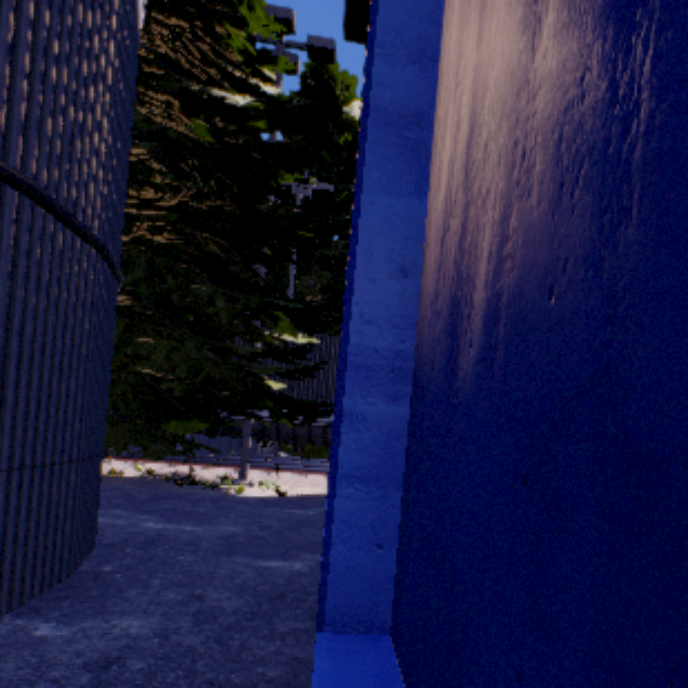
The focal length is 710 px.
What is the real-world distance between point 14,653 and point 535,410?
3.73 m

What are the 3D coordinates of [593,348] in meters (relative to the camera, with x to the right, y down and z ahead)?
(0.52, 0.01, 1.41)

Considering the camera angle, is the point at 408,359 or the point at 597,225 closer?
the point at 597,225

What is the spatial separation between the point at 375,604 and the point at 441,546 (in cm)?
196

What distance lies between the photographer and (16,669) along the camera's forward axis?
3.96 metres

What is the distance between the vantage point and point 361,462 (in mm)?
4827

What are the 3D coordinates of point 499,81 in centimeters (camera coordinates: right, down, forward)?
(62, -98, 281)

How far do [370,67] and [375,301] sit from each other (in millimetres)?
1581

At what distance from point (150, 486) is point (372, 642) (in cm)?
1068

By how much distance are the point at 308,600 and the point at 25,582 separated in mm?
2029

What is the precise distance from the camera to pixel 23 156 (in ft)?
16.6

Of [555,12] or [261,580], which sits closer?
[555,12]

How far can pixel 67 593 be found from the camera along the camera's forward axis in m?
5.66

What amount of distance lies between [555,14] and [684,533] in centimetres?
164

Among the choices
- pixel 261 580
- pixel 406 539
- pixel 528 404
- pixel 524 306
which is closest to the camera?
pixel 528 404

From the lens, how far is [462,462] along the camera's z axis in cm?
273

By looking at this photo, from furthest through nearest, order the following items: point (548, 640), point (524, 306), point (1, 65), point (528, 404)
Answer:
point (1, 65), point (524, 306), point (528, 404), point (548, 640)

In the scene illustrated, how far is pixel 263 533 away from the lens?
9291 millimetres

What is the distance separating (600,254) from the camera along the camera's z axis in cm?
145

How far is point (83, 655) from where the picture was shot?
4207 millimetres

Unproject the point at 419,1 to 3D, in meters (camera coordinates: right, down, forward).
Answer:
(0.57, -2.30, 5.21)

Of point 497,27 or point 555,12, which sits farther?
point 497,27

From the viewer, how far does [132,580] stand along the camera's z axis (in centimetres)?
622
